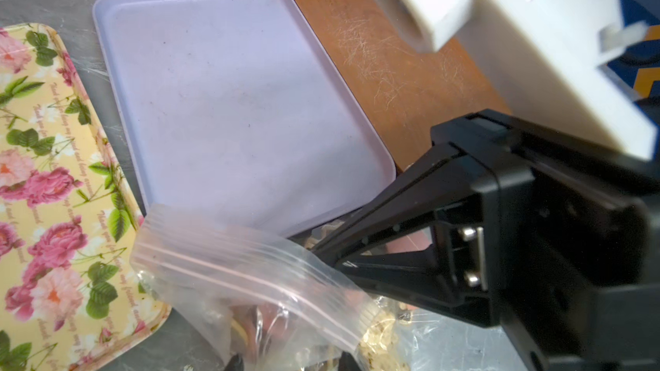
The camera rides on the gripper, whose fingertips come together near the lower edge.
**Looking at this frame, how far are the fingertips from the lilac tray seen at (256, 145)?
a) 10.6 cm
b) 5.8 cm
c) 19.5 cm
d) 35.7 cm**
c

